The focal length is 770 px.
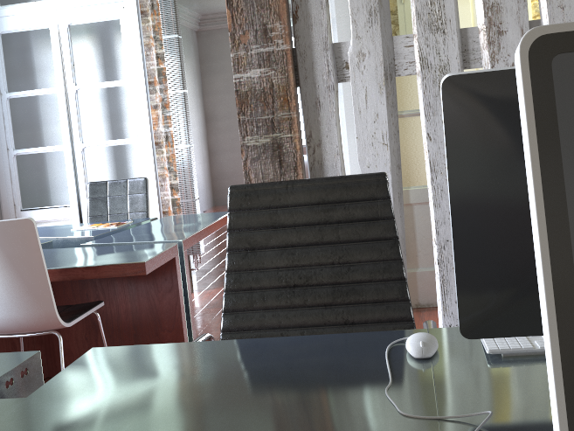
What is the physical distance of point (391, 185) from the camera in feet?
7.51

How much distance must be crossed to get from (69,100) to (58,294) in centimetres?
225

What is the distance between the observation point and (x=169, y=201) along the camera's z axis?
5.70 metres

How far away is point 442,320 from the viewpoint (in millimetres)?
2317

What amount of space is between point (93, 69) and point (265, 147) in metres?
4.13

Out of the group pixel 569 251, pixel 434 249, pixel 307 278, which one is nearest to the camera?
pixel 569 251

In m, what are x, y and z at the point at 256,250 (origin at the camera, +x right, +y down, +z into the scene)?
(-0.08, 0.09, 2.01)

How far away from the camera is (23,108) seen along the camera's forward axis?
6.15 m

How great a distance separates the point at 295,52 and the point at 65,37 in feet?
12.7

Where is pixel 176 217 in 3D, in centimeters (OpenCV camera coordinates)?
(-69, 1, 488)

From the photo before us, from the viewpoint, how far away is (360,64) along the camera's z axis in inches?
88.8

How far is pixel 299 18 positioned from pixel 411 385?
1.33m

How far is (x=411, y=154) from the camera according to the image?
15.0 feet

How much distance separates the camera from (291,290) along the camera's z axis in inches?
77.6

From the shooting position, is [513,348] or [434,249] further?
[434,249]

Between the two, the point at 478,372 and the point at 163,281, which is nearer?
the point at 478,372

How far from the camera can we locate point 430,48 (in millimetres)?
2219

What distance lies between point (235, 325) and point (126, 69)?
13.2 ft

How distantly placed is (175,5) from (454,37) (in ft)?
12.1

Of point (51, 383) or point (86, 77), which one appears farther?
point (86, 77)

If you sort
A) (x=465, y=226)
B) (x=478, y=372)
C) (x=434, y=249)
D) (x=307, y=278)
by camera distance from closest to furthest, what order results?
1. (x=465, y=226)
2. (x=478, y=372)
3. (x=307, y=278)
4. (x=434, y=249)

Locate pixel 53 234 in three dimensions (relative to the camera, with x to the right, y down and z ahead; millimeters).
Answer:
(-1380, 112, 4589)

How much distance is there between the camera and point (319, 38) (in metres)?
2.26
